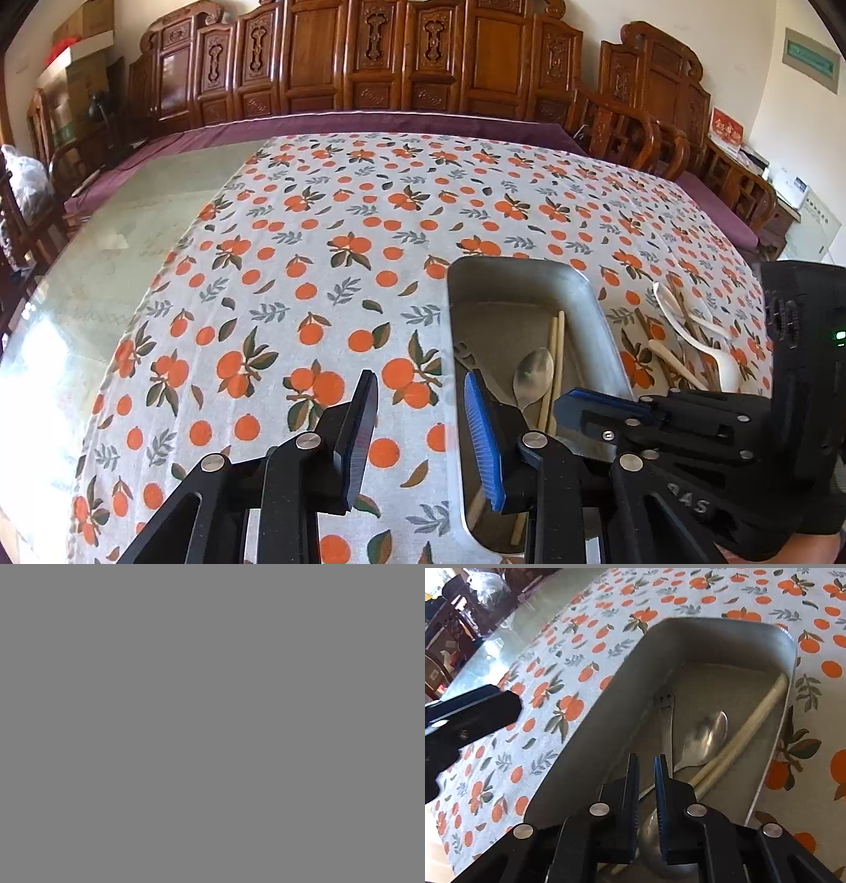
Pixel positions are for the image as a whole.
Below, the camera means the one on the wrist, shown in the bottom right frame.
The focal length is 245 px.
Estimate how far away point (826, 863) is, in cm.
9.4
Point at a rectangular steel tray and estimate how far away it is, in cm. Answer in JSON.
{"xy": [781, 640], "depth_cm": 15.3}
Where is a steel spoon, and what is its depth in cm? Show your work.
Location: (706, 736)
Edges: (676, 772), (726, 717)
Apparent size = sqrt((726 - 676)**2 + (772 - 717)**2) = 74 px
True size ~ 5.4 cm
Distance from the camera = focal length * true size / apparent size = 245 * 5.4 / 74 = 17.9 cm
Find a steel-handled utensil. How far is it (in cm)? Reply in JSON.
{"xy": [666, 713], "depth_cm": 21.1}
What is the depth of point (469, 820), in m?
0.218
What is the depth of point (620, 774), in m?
0.191
